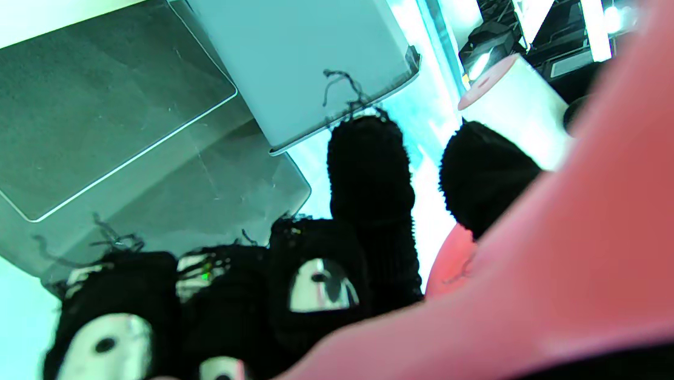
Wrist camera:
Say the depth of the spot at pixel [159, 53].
0.471 m.
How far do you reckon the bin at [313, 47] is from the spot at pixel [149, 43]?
0.255 m.
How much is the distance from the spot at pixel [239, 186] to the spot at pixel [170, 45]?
0.232 m.
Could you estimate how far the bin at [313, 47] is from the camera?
0.392 m.
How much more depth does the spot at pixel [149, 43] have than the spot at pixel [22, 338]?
0.140 m.
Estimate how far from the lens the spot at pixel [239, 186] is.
0.505 m.
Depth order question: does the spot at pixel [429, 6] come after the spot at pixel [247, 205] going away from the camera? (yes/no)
Yes.
